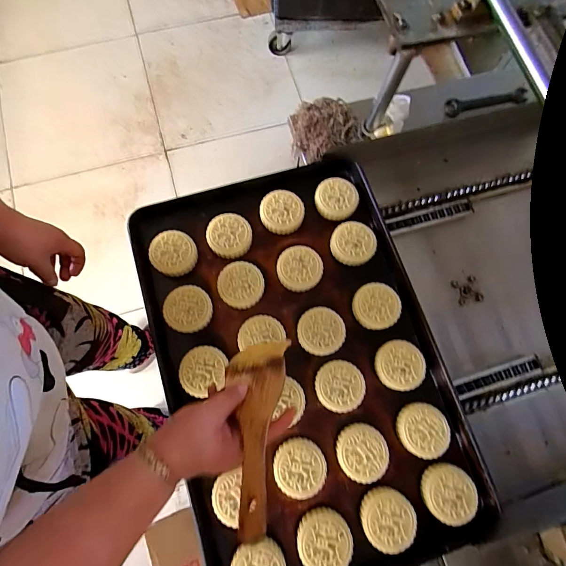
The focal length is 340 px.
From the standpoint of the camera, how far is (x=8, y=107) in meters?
1.419

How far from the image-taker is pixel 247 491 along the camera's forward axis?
0.305 meters

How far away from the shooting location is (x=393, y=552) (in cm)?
44.1

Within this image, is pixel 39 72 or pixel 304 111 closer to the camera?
pixel 304 111

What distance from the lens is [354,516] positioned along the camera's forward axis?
467mm

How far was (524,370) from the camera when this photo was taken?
54.2 centimetres

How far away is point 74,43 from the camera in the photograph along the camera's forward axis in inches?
58.06

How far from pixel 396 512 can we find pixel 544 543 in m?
0.228

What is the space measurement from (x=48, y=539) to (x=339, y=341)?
38.3cm

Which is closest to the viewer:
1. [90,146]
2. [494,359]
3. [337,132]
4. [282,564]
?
[282,564]

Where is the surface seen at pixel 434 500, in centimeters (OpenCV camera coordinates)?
(20.6, 29.7, 46.2)

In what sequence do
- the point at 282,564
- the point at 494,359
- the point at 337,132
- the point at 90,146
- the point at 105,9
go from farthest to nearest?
the point at 105,9
the point at 90,146
the point at 337,132
the point at 494,359
the point at 282,564

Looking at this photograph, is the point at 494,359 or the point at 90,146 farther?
the point at 90,146

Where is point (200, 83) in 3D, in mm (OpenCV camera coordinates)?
(-346, -837, 1419)

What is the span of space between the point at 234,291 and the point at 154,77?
1326 mm

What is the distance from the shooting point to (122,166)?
132.0 centimetres

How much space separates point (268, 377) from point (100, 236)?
113.8 cm

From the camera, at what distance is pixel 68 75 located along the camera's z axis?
4.645 feet

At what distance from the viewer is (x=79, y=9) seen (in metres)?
1.530

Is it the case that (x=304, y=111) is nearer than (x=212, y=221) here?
No

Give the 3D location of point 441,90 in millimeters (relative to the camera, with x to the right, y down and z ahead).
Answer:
(314, -382, 671)

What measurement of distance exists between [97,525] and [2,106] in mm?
1789

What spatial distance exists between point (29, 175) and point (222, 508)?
4.878ft
